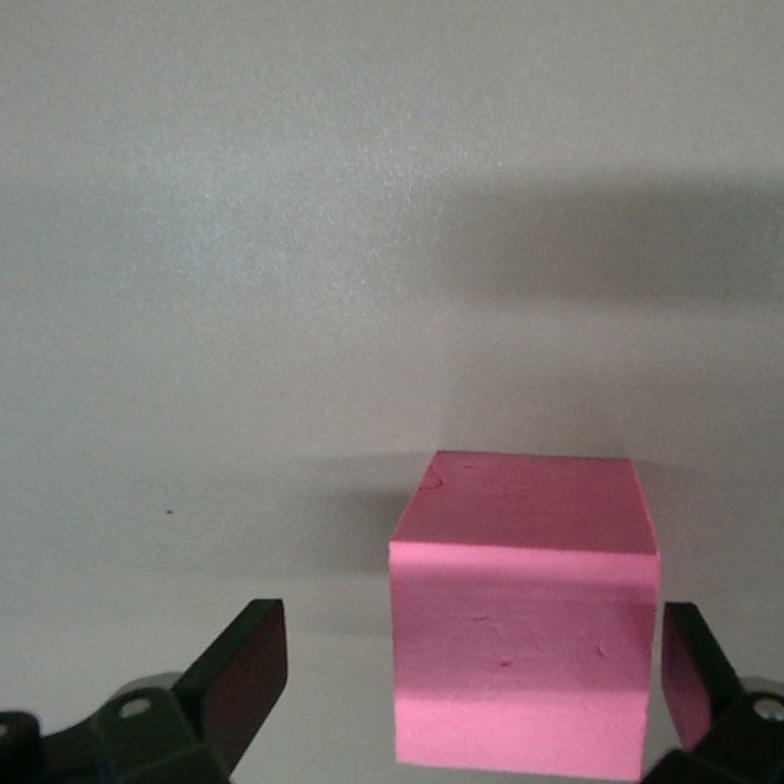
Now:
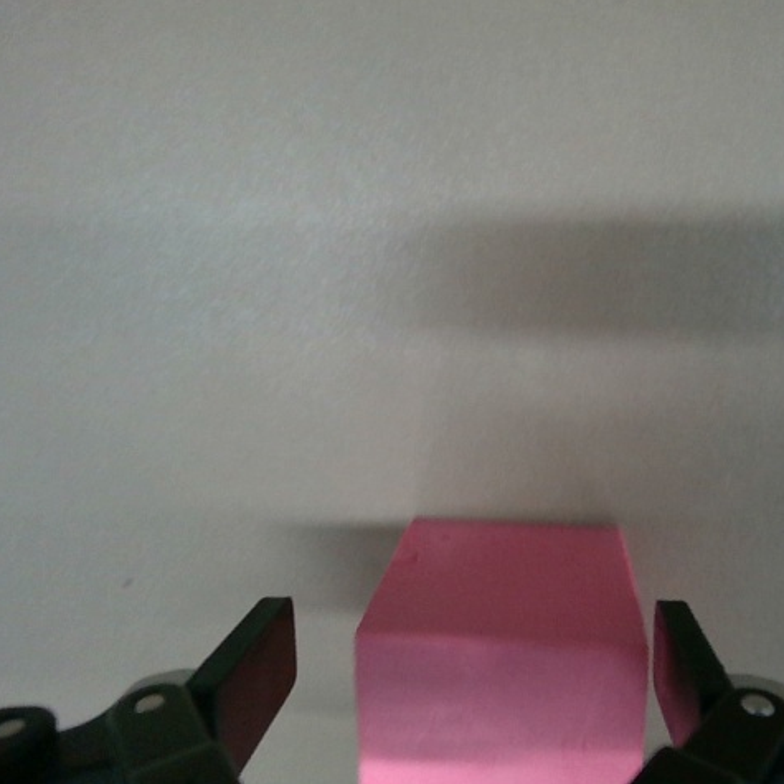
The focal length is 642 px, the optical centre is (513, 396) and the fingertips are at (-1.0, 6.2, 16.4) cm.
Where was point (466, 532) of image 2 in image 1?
[487, 462]
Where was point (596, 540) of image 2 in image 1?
[610, 471]
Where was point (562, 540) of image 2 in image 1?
[577, 472]
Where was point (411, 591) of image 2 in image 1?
[438, 513]
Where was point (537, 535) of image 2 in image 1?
[554, 467]
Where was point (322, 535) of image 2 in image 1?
[346, 478]
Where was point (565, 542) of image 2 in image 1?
[581, 473]
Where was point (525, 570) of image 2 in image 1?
[544, 496]
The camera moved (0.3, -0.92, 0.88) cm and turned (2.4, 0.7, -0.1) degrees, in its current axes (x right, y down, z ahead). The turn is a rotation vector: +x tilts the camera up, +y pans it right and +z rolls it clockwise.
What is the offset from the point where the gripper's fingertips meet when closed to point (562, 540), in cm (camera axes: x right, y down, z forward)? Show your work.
Same point in image 1: (577, 472)
Lens distortion: small
With the camera's turn undone = (577, 472) rotated by (-2.4, -0.7, 0.1) degrees = (569, 499)
Parallax in y = 499 − 540 = -41 px
Pixels from centre = 499 − 396 = 103 px
Depth = (focal length × move down − pixels from centre × move ahead) / parallax = (642 × (-0.92) − 103 × 0.88) / (-41) = (-590.64 − 90.64) / (-41) = -681.28 / (-41) = 16.6 cm
Right of the camera = (x − centre x) × depth / focal length = (562 − 513) × 16.6 / 642 = 1.3 cm
Down from the camera = (y − centre y) × depth / focal length = (540 − 396) × 16.6 / 642 = 3.7 cm
From the fingertips = (right, down, depth) − fingertips = (1.3, 3.7, 16.6) − (-1.0, 6.2, 16.4) = (2.3, -2.5, 0.2) cm
Between the fingers? no
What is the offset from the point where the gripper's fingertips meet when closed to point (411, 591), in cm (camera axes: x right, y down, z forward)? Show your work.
Same point in image 1: (438, 513)
Lens distortion: small
With the camera's turn undone = (438, 513) rotated by (-2.4, -0.7, 0.1) degrees = (429, 541)
Parallax in y = 541 − 591 = -50 px
Pixels from centre = 541 − 396 = 145 px
Depth = (focal length × move down − pixels from centre × move ahead) / parallax = (642 × (-0.92) − 145 × 0.88) / (-50) = (-590.64 − 127.6) / (-50) = -718.24 / (-50) = 14.4 cm
Right of the camera = (x − centre x) × depth / focal length = (411 − 513) × 14.4 / 642 = -2.3 cm
Down from the camera = (y − centre y) × depth / focal length = (591 − 396) × 14.4 / 642 = 4.4 cm
From the fingertips = (right, down, depth) − fingertips = (-2.3, 4.4, 14.4) − (-1.0, 6.2, 16.4) = (-1.3, -1.8, -2.0) cm
Between the fingers? no
